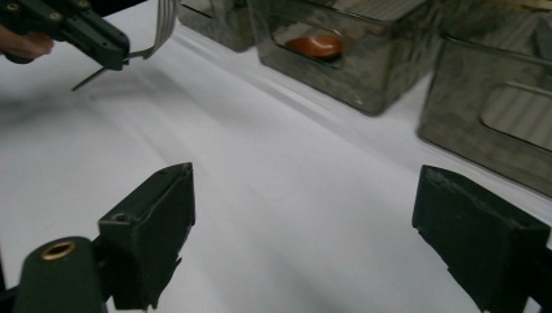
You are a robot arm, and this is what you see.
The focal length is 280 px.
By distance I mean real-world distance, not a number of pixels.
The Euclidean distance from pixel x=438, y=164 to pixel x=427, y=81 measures 0.10 m.
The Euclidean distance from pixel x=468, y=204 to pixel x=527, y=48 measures 0.28 m.
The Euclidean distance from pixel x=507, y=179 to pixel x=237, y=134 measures 0.19 m.
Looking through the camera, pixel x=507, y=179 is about 0.17 m away.
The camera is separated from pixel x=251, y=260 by 0.16 m.
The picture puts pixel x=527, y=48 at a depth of 0.25 m.
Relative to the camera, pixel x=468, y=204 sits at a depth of 0.07 m.
